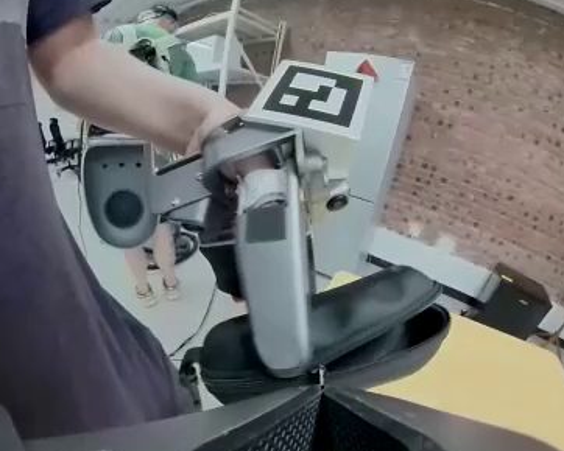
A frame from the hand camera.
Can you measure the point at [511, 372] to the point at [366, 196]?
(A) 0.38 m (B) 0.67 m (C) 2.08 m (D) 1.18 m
D

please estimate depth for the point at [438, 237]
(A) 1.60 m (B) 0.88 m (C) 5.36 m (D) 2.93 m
A

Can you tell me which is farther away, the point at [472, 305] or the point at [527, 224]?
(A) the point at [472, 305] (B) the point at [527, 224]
A

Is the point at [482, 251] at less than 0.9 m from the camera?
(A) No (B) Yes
A

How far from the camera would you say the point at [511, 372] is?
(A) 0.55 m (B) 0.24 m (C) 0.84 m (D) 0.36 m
B

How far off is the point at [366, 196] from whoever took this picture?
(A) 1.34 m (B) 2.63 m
A

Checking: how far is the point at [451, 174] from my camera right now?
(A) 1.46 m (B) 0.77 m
A

